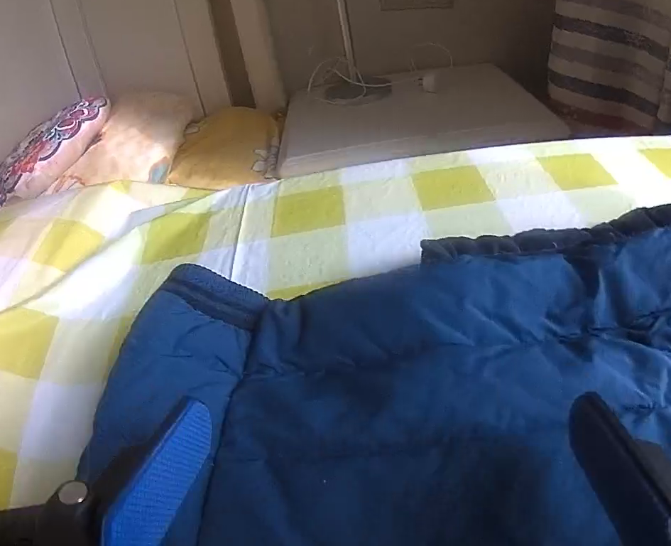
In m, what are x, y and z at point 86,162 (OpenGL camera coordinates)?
(-0.489, 0.211, -0.736)

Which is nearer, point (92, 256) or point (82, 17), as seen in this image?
point (92, 256)

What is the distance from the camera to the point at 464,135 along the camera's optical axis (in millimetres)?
708

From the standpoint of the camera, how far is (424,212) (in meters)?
0.320

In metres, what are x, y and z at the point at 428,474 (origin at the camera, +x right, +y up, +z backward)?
(0.030, -0.068, -0.135)

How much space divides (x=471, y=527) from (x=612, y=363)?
3.27 inches

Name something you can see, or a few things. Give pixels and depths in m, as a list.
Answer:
- puffy dark-blue quilted jacket (464, 414): 0.147 m
- yellow-checked bed sheet (37, 307): 0.291 m

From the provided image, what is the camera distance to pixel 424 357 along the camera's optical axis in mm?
169

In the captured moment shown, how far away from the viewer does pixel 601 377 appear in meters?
0.140

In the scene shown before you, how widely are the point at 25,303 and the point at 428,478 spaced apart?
32.4 centimetres

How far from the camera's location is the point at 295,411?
16.6cm

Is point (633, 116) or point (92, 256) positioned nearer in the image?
point (92, 256)

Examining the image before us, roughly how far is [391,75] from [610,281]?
93.2 centimetres

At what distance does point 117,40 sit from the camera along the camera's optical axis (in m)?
0.856

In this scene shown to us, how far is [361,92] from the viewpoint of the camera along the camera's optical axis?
90.2cm

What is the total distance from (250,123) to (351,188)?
24.63 inches

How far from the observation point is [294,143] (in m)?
0.789

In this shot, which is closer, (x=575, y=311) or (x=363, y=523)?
(x=363, y=523)
